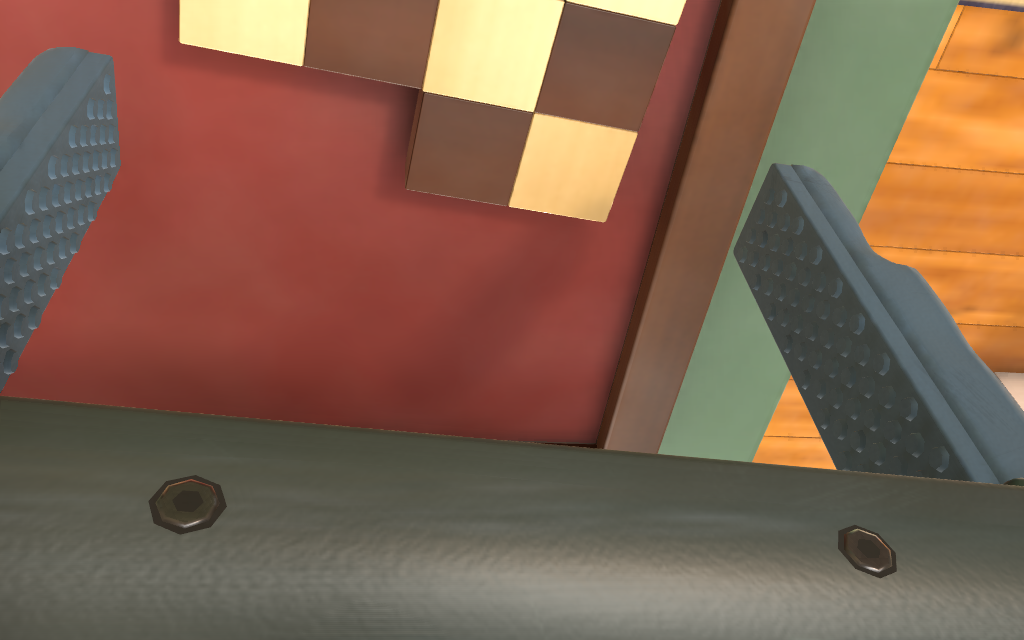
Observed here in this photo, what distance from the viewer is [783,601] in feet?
0.205

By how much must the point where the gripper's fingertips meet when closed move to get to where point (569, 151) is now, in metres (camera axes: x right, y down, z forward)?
(0.022, -0.010, 0.041)

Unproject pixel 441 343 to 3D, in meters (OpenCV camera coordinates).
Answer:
(-0.019, 0.006, 0.240)

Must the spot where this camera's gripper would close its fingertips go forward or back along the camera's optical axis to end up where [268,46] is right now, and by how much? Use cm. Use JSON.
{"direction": "forward", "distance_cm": 2.1}

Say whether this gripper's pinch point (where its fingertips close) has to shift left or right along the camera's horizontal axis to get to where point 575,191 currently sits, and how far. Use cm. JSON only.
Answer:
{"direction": "right", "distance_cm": 2.4}

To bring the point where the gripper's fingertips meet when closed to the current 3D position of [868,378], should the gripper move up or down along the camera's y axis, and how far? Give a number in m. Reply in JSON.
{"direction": "down", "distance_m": 0.035}

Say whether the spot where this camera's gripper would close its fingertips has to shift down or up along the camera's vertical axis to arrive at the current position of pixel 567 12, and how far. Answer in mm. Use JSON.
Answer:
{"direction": "up", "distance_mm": 34}

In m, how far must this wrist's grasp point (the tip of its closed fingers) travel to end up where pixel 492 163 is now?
0.043

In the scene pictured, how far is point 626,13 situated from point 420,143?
5.0 cm

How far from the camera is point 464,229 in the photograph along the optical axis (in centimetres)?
21.7

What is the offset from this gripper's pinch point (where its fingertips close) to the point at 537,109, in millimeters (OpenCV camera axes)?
(15, -18, 34)

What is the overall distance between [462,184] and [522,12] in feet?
0.132

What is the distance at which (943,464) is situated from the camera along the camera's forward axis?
103 millimetres

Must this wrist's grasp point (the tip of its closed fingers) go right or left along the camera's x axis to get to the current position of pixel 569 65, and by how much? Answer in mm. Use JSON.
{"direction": "right", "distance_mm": 21}

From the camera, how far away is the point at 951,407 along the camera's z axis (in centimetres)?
10.8

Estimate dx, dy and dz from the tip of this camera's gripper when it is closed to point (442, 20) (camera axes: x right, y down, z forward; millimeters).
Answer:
(-4, -32, 21)

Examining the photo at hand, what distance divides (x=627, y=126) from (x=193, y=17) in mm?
90

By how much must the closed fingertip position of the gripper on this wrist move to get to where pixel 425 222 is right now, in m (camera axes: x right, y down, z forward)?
(-0.012, 0.003, 0.065)

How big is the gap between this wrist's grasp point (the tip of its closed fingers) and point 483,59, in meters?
0.037

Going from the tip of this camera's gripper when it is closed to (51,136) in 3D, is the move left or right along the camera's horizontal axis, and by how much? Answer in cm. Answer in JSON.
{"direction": "left", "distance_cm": 5.0}
